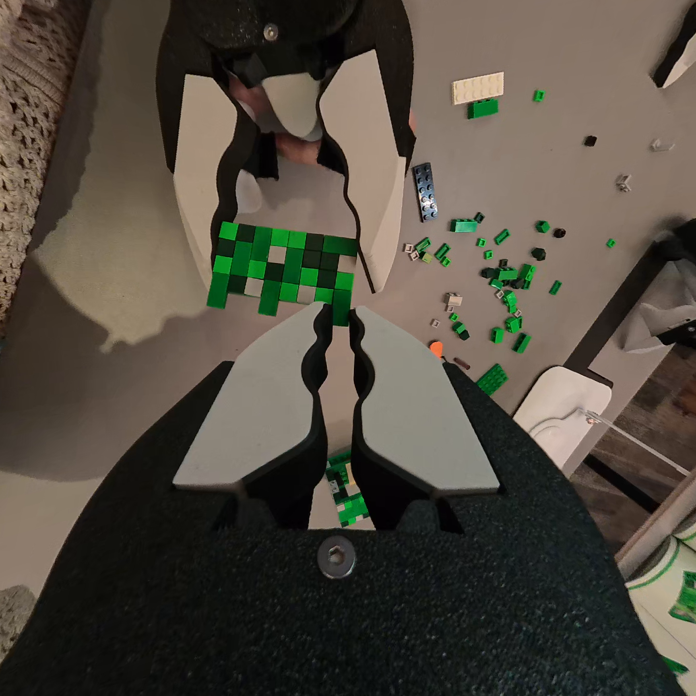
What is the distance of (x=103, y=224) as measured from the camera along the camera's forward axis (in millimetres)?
228

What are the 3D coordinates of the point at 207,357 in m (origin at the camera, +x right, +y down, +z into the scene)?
(-0.130, 0.007, 0.294)

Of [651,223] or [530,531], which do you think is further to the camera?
[651,223]

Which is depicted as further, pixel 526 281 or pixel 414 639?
pixel 526 281

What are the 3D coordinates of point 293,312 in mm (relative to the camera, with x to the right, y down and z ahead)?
(-52, -34, 298)

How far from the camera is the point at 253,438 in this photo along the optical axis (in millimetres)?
73

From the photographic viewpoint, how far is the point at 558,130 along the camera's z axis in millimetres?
306

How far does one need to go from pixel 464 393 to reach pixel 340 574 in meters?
0.05

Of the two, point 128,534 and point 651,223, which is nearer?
point 128,534

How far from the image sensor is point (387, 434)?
0.07 meters

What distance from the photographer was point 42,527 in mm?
313

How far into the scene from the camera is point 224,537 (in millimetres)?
52

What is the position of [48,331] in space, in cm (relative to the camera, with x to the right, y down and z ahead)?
(-23.4, -1.3, 24.6)

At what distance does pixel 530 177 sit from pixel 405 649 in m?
0.39

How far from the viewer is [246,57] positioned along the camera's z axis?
0.416ft

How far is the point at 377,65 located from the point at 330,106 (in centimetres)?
2.2

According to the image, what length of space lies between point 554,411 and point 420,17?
19.03 inches

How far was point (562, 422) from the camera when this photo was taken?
49.0cm

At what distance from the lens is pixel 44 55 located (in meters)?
0.19

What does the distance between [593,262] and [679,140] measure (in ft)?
0.49

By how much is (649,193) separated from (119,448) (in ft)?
2.05
